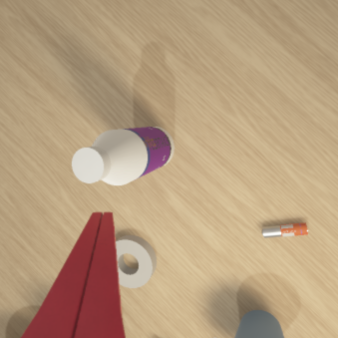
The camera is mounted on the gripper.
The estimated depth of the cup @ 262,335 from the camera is 36 centimeters.
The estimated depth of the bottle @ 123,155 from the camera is 29 centimeters.
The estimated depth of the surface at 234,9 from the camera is 37 centimeters.
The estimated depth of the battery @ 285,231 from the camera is 38 centimeters.
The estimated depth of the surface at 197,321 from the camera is 45 centimeters.
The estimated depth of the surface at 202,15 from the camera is 38 centimeters.
